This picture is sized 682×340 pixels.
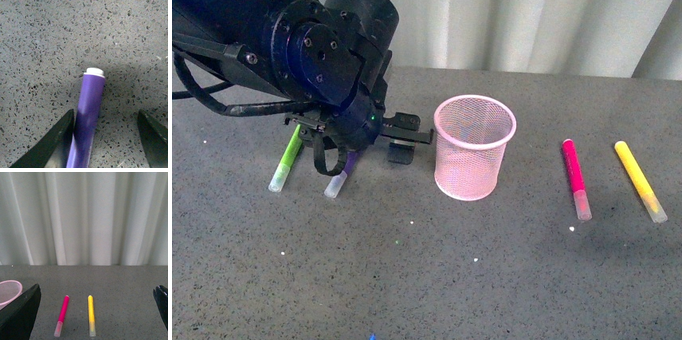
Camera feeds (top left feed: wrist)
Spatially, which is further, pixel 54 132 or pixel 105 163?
pixel 105 163

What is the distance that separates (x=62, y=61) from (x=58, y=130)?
5.5cm

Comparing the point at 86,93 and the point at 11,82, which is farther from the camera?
the point at 11,82

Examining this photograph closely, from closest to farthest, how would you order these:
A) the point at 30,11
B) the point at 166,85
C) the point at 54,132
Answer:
the point at 54,132 → the point at 166,85 → the point at 30,11

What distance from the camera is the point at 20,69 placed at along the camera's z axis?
115mm

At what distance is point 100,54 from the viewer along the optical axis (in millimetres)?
106

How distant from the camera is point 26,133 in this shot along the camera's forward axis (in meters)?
0.110

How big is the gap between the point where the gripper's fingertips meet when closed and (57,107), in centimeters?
3.6

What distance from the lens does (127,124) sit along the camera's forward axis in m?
0.100

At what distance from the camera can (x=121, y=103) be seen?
0.101 meters

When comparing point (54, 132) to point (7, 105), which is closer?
point (54, 132)

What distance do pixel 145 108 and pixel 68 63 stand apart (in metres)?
0.067

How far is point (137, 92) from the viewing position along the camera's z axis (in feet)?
0.329

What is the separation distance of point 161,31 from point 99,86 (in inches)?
2.50

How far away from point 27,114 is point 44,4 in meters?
0.091

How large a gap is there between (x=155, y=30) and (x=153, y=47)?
0.014 metres

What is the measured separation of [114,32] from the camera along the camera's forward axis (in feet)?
0.349

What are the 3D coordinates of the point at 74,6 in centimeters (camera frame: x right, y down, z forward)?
(-0.7, -6.2, 11.3)

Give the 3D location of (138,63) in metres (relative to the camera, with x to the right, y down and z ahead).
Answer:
(0.040, -0.015, 0.102)

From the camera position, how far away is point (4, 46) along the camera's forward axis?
0.392ft

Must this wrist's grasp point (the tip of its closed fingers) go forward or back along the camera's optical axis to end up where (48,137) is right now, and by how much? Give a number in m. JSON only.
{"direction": "back", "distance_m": 0.030}

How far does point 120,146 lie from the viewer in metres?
0.099

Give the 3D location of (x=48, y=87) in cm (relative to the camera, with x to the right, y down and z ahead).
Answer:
(-2.7, 0.3, 11.0)

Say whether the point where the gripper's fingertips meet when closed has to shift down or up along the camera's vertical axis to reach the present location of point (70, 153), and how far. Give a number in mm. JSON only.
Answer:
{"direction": "down", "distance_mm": 24}

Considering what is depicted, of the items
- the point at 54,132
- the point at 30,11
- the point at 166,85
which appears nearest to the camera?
the point at 54,132

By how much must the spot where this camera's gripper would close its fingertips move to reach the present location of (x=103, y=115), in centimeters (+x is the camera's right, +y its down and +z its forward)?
(0.0, 0.0, 0.2)

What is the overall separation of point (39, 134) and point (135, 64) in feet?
0.295
